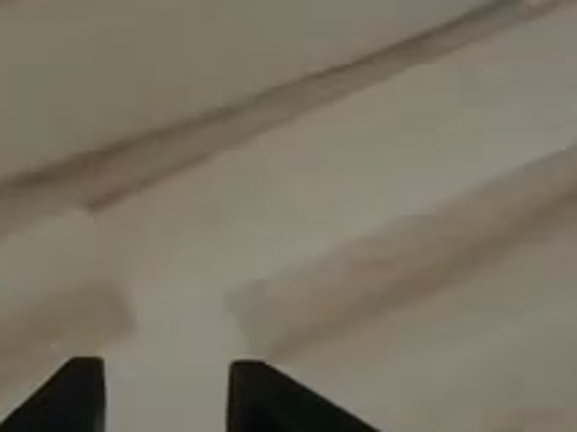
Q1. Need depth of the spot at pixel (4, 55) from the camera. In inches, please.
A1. 10.3 inches

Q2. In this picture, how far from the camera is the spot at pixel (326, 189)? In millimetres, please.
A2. 290 millimetres

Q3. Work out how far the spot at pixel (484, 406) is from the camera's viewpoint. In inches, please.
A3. 12.1 inches

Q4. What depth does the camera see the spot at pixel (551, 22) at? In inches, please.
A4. 11.9 inches

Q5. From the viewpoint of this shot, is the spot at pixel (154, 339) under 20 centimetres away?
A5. no

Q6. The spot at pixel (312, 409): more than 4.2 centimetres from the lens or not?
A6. yes

